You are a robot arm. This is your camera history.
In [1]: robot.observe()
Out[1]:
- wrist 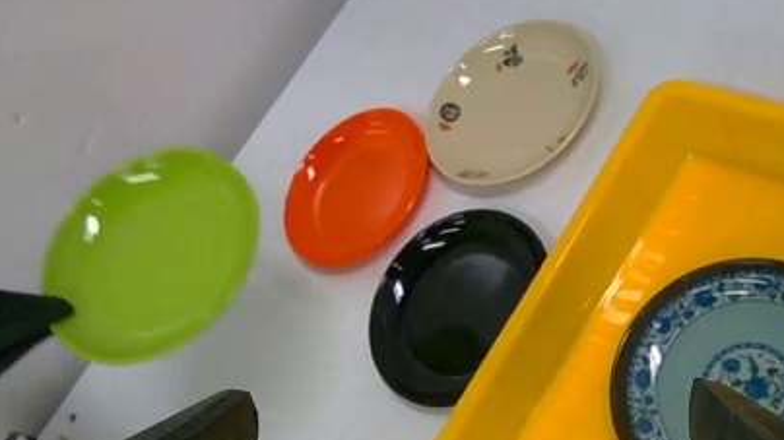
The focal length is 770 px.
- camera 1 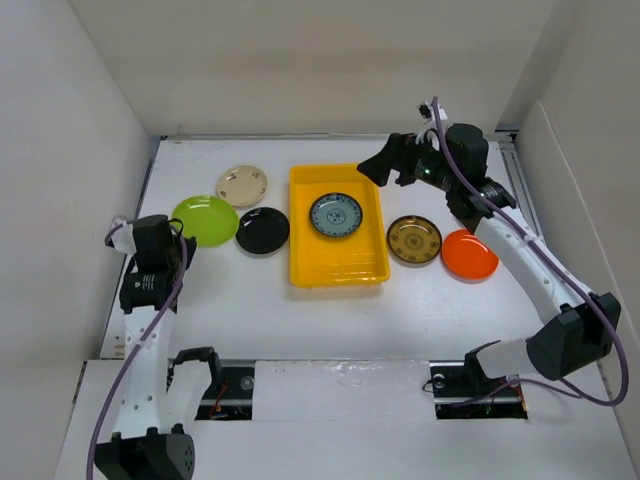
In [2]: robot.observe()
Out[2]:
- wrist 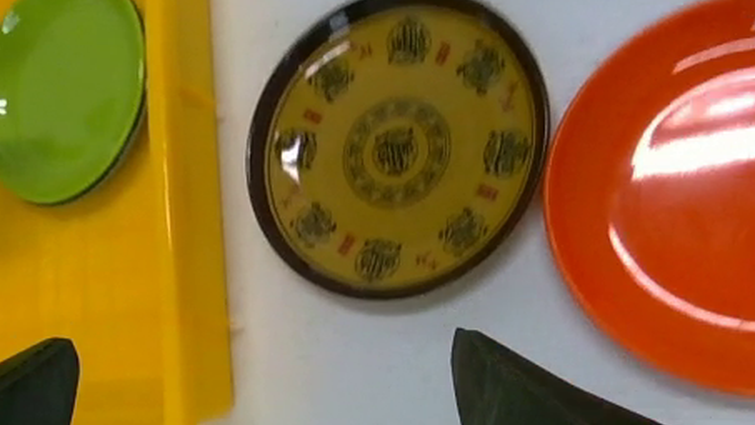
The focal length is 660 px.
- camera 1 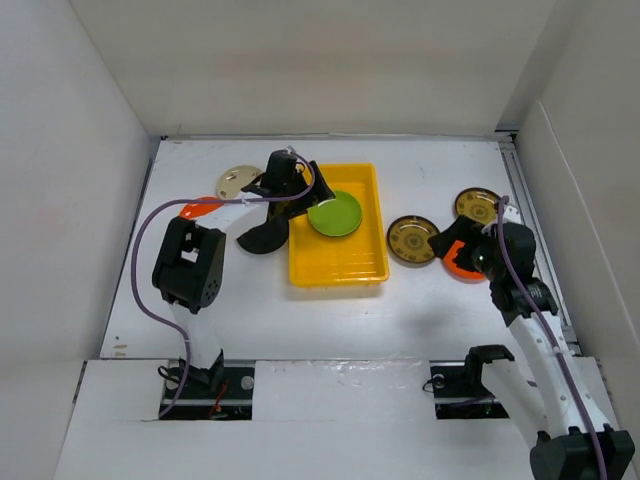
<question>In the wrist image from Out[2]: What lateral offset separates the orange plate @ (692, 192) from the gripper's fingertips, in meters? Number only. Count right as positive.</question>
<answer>0.162</answer>
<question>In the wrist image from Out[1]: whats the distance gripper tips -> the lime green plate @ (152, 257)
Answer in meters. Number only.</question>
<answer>0.411</answer>
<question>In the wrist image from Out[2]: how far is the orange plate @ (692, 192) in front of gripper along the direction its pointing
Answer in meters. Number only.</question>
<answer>0.101</answer>
